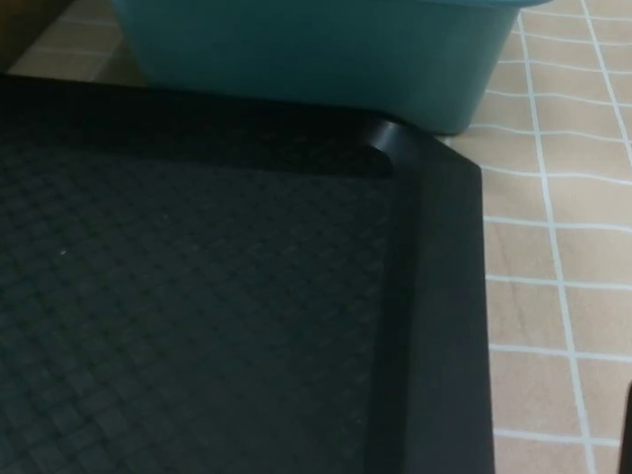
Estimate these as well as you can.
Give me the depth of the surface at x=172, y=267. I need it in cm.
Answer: approx. 34.6 centimeters
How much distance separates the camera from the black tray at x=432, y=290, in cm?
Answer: approx. 29.8 centimeters
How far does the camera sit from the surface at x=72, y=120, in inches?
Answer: approx. 16.5 inches
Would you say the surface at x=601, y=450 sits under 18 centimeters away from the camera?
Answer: no
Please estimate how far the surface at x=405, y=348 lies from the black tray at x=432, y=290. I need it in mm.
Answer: approx. 30 millimeters
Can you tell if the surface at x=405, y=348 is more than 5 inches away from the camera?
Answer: yes
